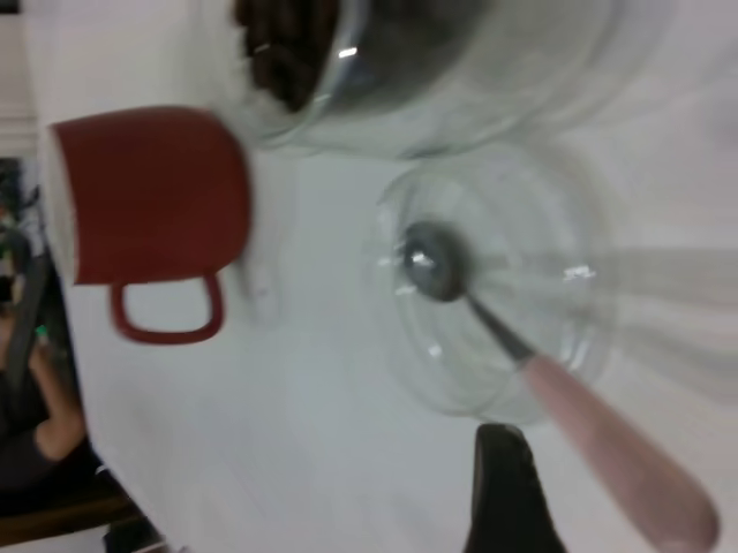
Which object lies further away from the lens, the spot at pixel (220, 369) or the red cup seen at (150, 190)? spot at pixel (220, 369)
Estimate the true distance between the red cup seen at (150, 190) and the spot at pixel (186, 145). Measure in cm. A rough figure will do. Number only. 3
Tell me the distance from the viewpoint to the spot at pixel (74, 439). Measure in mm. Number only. 1904
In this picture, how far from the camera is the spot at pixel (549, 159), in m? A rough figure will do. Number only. 0.19
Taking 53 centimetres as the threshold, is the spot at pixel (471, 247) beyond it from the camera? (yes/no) No
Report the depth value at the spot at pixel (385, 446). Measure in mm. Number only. 292
